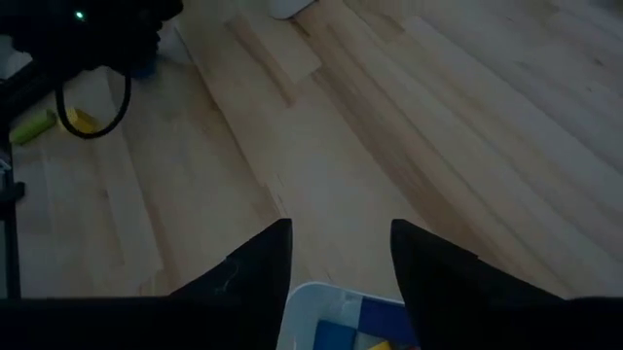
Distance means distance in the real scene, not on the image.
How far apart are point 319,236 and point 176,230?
0.546 ft

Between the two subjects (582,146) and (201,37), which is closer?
(582,146)

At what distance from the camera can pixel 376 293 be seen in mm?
265

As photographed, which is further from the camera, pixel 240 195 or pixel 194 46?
pixel 194 46

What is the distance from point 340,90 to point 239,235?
7.47 inches

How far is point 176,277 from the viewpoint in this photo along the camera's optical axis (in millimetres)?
329

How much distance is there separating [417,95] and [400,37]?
8.1 centimetres

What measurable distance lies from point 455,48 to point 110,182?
44.4 centimetres

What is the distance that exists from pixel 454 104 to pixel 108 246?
0.41 meters

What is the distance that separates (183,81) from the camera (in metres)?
0.44

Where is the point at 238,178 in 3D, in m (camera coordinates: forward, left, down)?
(0.350, 0.085, 0.003)

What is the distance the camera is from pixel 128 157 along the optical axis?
1.368 feet

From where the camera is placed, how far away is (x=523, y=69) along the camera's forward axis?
29.7cm

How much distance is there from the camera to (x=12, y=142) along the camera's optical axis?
1.646 ft

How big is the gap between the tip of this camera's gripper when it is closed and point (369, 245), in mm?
181

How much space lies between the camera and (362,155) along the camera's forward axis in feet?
1.03

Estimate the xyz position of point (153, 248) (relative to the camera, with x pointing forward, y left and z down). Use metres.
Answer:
(0.351, 0.180, 0.081)

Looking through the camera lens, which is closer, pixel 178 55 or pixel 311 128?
pixel 311 128

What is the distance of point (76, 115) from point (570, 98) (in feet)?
1.90

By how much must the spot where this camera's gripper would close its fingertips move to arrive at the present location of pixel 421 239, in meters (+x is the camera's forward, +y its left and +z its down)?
(-0.023, -0.019, -0.001)

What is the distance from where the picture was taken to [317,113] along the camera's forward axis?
350 mm

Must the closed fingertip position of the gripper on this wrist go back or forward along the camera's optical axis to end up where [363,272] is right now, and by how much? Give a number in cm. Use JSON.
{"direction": "forward", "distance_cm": 16.5}

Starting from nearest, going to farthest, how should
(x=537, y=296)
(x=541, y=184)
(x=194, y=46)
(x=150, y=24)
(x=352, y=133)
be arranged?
(x=537, y=296), (x=541, y=184), (x=352, y=133), (x=150, y=24), (x=194, y=46)

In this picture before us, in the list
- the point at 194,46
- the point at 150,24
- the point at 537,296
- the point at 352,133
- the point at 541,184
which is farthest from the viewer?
the point at 194,46

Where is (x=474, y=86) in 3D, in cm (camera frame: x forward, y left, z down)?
(30.6, -15.5, -8.7)

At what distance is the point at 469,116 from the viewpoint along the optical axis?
29.6cm

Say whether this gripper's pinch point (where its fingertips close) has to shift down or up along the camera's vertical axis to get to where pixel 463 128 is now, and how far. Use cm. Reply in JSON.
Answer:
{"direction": "up", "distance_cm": 6.3}
